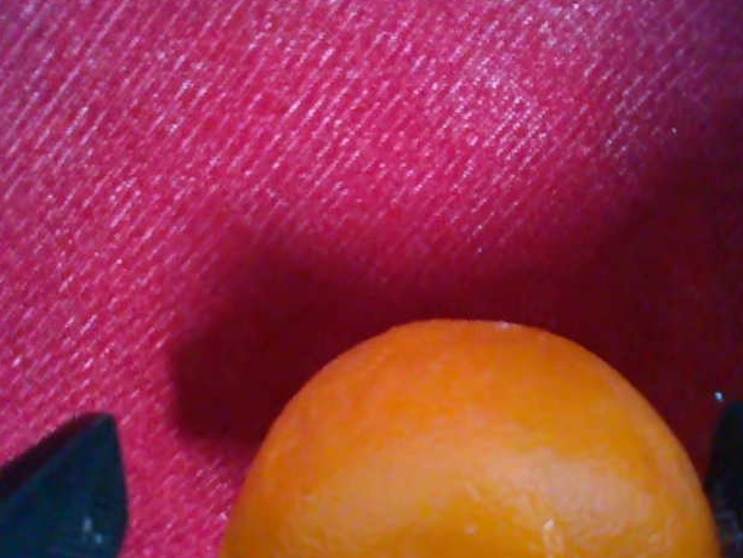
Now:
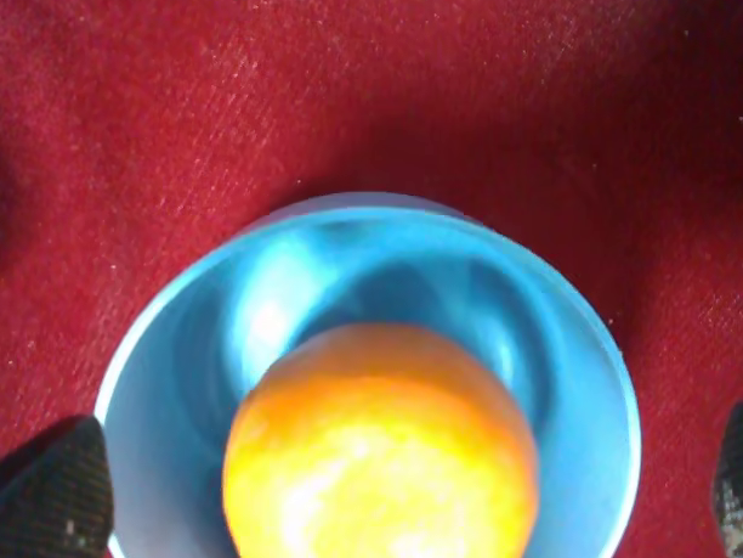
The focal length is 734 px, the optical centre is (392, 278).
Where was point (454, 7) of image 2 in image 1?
out of view
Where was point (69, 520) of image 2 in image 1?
on the gripper
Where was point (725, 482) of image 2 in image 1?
on the gripper
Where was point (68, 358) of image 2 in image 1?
out of view
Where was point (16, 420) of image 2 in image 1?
out of view
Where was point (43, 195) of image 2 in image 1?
out of view
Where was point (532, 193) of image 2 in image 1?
out of view
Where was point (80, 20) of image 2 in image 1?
out of view
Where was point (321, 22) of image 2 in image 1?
out of view
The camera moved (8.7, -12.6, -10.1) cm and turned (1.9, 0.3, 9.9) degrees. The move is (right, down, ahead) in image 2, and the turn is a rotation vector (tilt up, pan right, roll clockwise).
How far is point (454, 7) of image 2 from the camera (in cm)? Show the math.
Match in image 1: out of view, so can't triangulate
Estimated depth ≈ 18.4 cm
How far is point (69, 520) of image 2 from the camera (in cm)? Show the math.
Match in image 1: it moves with the camera, so can't triangulate
Estimated depth ≈ 9.1 cm
